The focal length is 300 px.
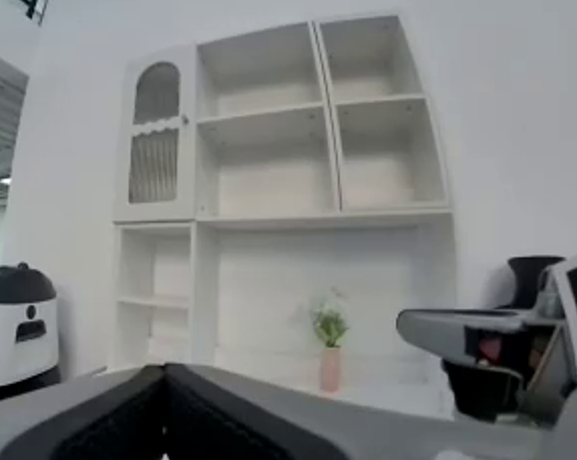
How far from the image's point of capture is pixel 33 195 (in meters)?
1.21

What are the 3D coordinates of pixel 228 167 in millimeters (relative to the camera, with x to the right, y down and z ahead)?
(-219, -238, 1130)

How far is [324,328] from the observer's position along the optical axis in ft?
2.89

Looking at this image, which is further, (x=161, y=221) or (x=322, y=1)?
(x=322, y=1)

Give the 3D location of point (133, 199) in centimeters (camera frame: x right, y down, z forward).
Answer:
(-48.6, -9.8, 87.7)

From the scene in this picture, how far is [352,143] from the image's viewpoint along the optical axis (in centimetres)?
108.7

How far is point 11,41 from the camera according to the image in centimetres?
118.8

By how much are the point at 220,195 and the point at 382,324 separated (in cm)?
71.5

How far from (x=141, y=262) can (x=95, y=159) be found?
24.08 inches

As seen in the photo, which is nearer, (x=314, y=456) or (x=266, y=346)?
(x=314, y=456)

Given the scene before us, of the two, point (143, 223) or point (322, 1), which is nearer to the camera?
point (143, 223)

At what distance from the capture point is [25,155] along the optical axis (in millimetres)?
1264

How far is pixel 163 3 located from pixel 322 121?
3.781ft

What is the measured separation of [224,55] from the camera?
101.4cm

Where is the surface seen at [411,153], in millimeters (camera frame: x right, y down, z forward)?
(412, -243, 1035)

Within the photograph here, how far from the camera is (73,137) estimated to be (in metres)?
1.22

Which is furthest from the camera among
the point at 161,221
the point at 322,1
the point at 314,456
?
the point at 322,1

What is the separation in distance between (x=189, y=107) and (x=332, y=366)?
904 mm

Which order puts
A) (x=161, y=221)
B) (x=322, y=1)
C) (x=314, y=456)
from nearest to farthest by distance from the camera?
(x=314, y=456)
(x=161, y=221)
(x=322, y=1)

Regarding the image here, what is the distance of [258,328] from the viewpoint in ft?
3.43

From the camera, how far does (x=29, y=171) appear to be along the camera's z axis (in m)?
1.24

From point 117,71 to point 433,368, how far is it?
70.65 inches

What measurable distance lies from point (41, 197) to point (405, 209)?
160.5 cm
